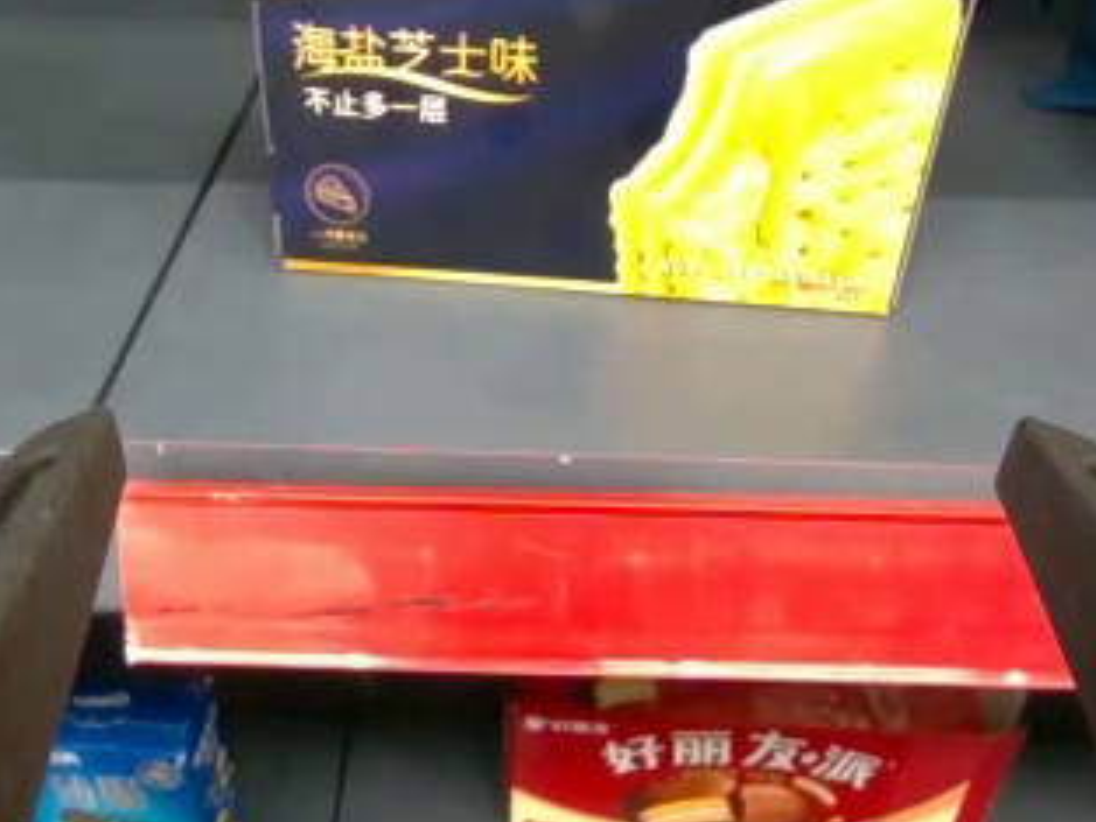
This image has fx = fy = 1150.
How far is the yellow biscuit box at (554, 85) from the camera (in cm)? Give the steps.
Physical span ≈ 18.5 cm
Edges: (264, 85), (950, 85)
Apparent span = 950 − 264 = 686 px
Distance = focal length × physical span ÷ apparent span = 1150 × 18.5 ÷ 686 = 31.0 cm
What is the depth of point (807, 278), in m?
0.33
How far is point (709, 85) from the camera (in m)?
0.30
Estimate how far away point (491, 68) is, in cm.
30.1
